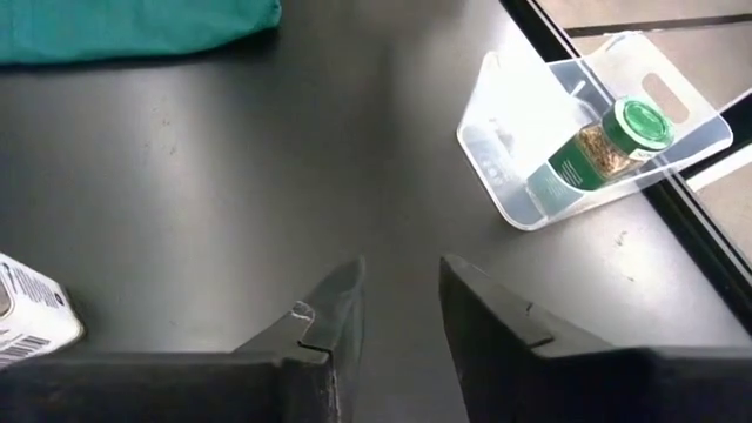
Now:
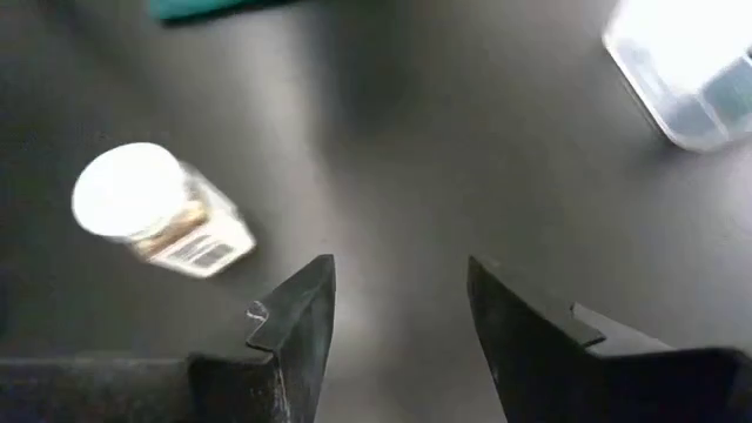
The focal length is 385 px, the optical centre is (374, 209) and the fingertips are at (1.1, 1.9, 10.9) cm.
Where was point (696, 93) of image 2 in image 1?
[524, 182]
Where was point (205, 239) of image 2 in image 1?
[5, 334]
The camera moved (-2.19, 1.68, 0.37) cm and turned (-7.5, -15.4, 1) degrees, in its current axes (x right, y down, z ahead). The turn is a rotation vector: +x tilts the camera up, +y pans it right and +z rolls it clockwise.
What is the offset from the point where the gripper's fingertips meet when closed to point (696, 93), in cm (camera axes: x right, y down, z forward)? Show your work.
Match in image 1: (524, 182)
Lens distortion: small, but the parallax is too slight for a reliable depth
Estimated depth ≈ 25.1 cm
Right of the camera ≈ 21.4 cm
Down from the camera ≈ -7.7 cm
From the fingertips = (right, down, depth) − fingertips = (21.4, -7.7, 25.1) − (1.1, 1.9, 10.9) = (20.3, -9.6, 14.2) cm
Would closing now pinch that exact spot? no
